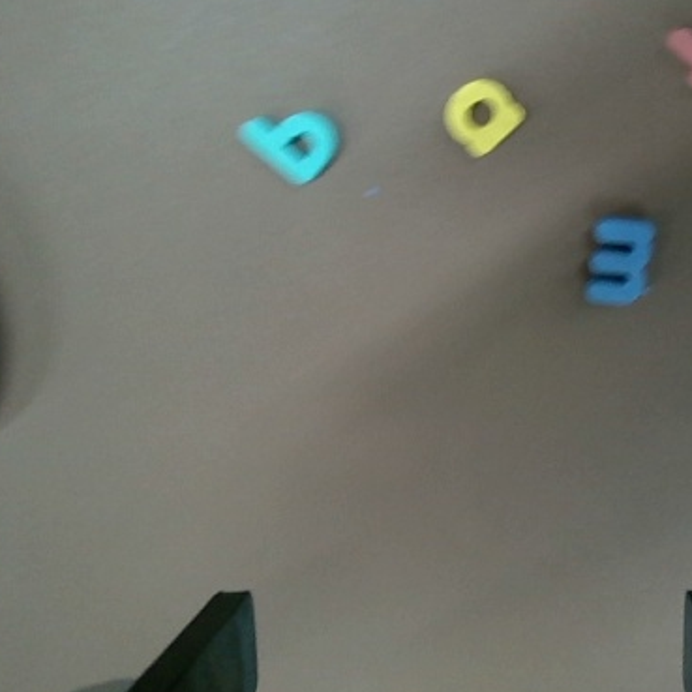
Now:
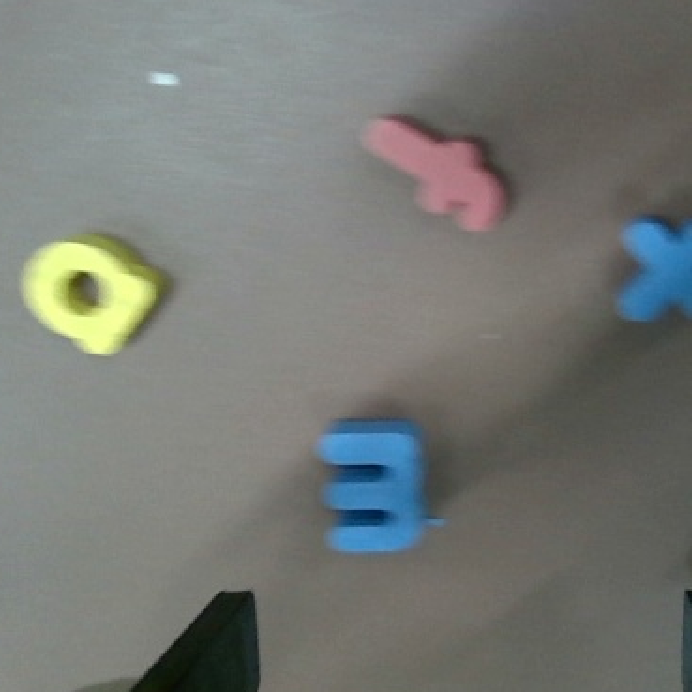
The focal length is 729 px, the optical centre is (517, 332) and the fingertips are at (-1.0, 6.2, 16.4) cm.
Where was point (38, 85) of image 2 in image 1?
out of view
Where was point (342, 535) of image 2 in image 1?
[597, 289]
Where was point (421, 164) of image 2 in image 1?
out of view
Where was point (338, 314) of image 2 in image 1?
[623, 145]
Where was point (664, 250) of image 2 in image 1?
out of view
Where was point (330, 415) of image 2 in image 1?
[604, 211]
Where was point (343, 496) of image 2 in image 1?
[603, 264]
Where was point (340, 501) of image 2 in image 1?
[601, 268]
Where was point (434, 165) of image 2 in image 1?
out of view
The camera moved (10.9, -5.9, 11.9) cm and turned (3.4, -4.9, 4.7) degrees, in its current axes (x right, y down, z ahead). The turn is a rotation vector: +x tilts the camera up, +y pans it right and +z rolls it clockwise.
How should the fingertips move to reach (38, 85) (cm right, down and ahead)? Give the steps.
In image 1: out of view, so can't triangulate
Depth ≈ 16.3 cm
Right of the camera ≈ -10.9 cm
Down from the camera ≈ -5.6 cm
From the fingertips = (right, down, depth) - fingertips = (-10.9, -5.6, 16.3) - (-1.0, 6.2, 16.4) = (-9.9, -11.8, -0.1) cm
Between the fingers? no
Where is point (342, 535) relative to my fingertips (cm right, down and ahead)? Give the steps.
In image 1: (597, 289)
Lens distortion: small
Without the rotation = (597, 289) rotated by (-3.4, 4.9, -4.7) degrees = (658, 323)
Disparity in x = 658 - 342 = 316 px
Pixels from centre = 658 - 517 = 141 px
Depth = (focal length · move right - pixels from centre · move ahead) / disparity = (729 · 10.9 - 141 · 11.9) / 316 = (7946.1 - 1677.9) / 316 = 6268.2 / 316 = 19.8 cm
Right of the camera = (x - centre x) · depth / focal length = (342 - 517) · 19.8 / 729 = -4.8 cm
Down from the camera = (y - centre y) · depth / focal length = (535 - 332) · 19.8 / 729 = 5.5 cm
From the fingertips = (right, down, depth) - fingertips = (-4.8, 5.5, 19.8) - (-1.0, 6.2, 16.4) = (-3.8, -0.7, 3.4) cm
Between the fingers? no
